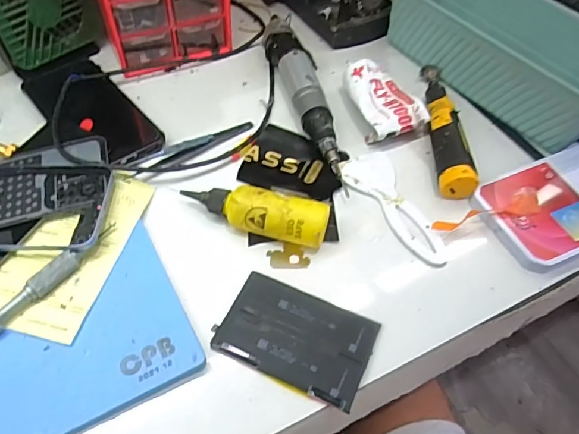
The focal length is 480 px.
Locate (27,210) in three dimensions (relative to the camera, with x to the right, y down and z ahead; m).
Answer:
(-0.211, -0.005, 0.376)

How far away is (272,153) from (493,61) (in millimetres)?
230

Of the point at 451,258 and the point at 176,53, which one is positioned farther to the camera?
the point at 176,53

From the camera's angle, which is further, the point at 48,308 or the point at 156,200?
the point at 156,200

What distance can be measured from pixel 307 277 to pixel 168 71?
0.294 meters

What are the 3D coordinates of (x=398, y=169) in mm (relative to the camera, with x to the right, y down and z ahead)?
(101, -44, 444)

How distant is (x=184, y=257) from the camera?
1.223 feet

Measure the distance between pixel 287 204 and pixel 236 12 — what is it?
1.091 ft

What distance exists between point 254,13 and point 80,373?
458mm

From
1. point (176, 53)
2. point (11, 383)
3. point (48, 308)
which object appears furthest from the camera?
point (176, 53)

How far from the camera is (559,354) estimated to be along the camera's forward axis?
1161mm

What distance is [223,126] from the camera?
0.460 metres

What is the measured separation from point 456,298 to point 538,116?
0.206 meters

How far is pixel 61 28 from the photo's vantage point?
1.594 feet

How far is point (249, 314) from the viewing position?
0.347 metres

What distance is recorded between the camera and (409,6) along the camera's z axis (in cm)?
51.6

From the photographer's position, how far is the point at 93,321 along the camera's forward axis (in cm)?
33.2

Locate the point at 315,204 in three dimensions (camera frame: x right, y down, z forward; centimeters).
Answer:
(2.0, -1.0, 37.6)

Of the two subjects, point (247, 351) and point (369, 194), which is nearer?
point (247, 351)

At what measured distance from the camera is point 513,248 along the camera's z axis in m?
0.389

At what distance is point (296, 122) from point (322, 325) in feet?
0.700

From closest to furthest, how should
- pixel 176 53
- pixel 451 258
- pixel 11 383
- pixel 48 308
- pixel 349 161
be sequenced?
pixel 11 383, pixel 48 308, pixel 451 258, pixel 349 161, pixel 176 53

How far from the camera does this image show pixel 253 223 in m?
0.373
